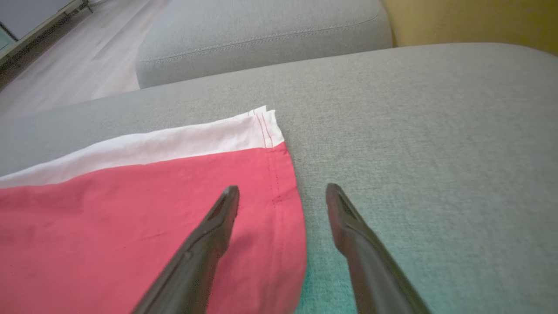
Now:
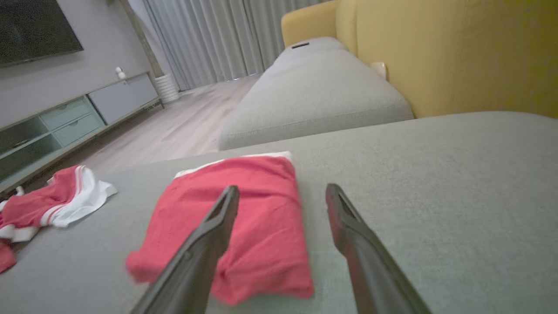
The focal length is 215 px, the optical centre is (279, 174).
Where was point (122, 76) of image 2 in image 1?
out of view
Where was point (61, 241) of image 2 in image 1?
out of view
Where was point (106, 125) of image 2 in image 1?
[17, 41]
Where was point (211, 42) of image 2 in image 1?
out of view
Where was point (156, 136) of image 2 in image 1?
[84, 53]
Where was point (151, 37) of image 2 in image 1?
out of view
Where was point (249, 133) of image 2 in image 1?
[172, 59]
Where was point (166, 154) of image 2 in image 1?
[97, 79]
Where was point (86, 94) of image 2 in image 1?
out of view
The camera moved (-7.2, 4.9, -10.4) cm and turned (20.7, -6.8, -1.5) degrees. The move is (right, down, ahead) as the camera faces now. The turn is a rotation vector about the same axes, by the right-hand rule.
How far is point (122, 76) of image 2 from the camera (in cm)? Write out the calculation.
Match in image 1: out of view, so can't triangulate
Estimated depth ≈ 273.3 cm
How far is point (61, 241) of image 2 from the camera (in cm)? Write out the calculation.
Match in image 1: out of view, so can't triangulate
Estimated depth ≈ 29.5 cm
